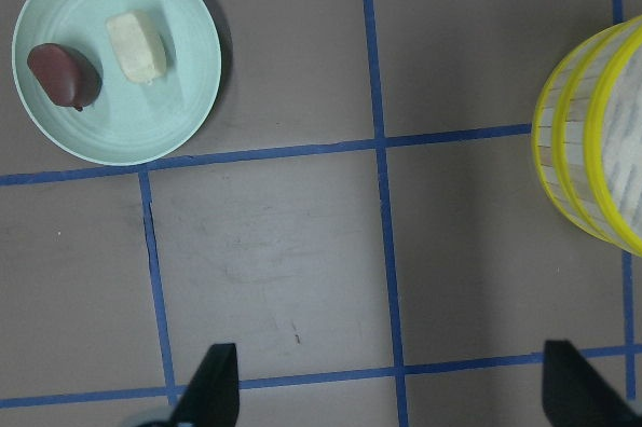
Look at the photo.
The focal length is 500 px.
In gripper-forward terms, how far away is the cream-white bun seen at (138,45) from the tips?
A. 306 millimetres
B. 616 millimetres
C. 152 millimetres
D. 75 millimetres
A.
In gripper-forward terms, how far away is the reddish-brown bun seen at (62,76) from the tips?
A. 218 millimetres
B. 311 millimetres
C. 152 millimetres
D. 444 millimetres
B.
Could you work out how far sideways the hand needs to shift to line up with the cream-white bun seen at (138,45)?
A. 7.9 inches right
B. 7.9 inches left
B.
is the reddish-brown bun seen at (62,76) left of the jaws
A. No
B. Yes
B.
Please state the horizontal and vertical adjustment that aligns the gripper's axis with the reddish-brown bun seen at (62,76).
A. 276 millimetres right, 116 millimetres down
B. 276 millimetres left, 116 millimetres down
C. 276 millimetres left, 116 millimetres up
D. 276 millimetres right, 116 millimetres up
C.
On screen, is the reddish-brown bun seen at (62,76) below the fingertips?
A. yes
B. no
B.
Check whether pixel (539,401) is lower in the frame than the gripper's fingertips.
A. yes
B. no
A.
